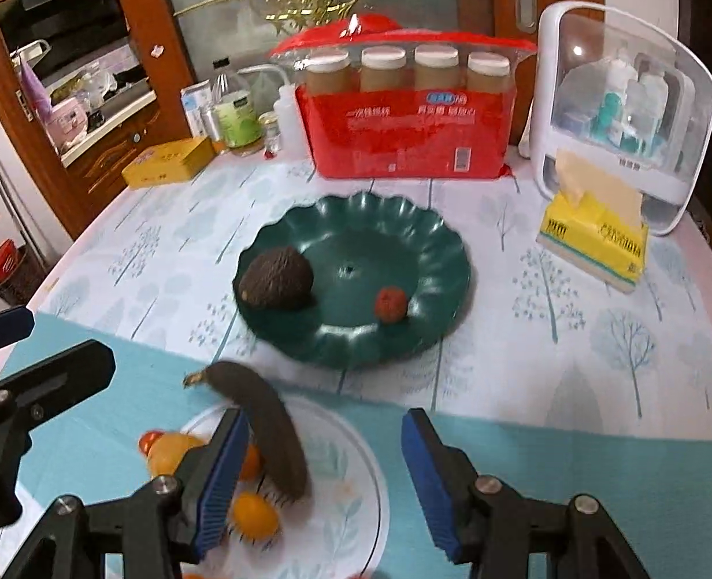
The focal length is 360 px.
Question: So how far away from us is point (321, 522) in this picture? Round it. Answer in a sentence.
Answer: That's 22 cm.

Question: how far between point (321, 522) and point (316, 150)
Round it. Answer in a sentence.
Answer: My estimate is 45 cm.

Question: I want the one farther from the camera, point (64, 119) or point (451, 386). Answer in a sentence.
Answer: It would be point (64, 119).

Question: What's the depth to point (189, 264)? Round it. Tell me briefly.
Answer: 42 cm, roughly.

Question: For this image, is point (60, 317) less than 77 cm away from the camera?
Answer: yep

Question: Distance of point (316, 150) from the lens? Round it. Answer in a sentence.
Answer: I'd say 48 cm.

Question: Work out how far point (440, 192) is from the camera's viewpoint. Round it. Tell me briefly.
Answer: 47 cm, roughly.

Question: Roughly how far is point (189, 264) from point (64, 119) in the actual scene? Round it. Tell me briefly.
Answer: Straight line: 131 cm.

